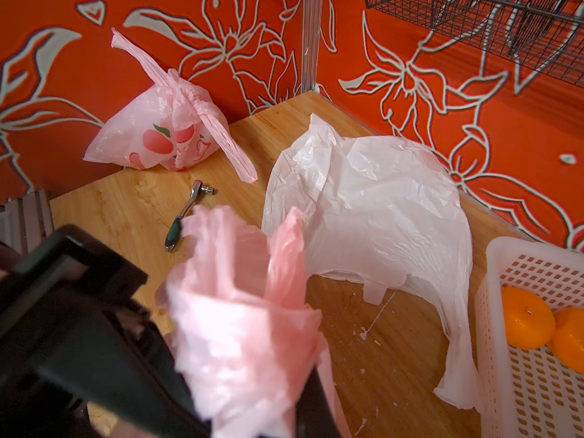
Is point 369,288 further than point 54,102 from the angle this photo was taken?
No

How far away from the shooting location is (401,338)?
36.8cm

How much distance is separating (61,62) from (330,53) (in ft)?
1.984

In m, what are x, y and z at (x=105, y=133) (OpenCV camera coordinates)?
(-0.353, -0.151, 0.465)

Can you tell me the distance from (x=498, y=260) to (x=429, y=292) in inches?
4.43

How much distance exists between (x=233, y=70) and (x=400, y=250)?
1.883 feet

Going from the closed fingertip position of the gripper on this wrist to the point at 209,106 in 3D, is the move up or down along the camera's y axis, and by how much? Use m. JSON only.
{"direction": "up", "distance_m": 0.245}

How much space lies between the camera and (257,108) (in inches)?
29.65

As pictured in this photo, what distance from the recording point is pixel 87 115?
0.505 meters

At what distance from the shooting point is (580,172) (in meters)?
0.389

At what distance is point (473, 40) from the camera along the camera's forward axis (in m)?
0.416

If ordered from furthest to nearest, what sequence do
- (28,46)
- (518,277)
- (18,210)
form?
1. (18,210)
2. (28,46)
3. (518,277)

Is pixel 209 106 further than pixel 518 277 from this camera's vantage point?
Yes

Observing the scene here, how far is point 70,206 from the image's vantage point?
50.7 cm

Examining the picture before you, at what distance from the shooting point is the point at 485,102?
0.448 metres

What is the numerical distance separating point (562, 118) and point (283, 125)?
543 mm

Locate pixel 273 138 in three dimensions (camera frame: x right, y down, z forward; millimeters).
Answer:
(-49, -196, 634)

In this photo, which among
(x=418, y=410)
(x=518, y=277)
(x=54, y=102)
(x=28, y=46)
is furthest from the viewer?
(x=54, y=102)

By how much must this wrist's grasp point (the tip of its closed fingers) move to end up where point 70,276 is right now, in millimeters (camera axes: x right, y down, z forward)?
(-93, -26, 6)

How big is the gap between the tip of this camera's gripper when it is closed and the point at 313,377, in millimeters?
23

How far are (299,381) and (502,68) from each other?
56.4 centimetres

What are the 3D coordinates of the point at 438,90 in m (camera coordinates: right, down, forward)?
(0.306, -0.251, 0.504)

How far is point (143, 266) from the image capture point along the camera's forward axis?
43.1 cm

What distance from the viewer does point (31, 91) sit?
17.06 inches

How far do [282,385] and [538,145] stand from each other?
571mm

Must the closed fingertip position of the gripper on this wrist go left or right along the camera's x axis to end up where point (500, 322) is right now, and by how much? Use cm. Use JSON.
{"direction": "right", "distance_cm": 23.7}

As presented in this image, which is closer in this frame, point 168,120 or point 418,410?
point 418,410
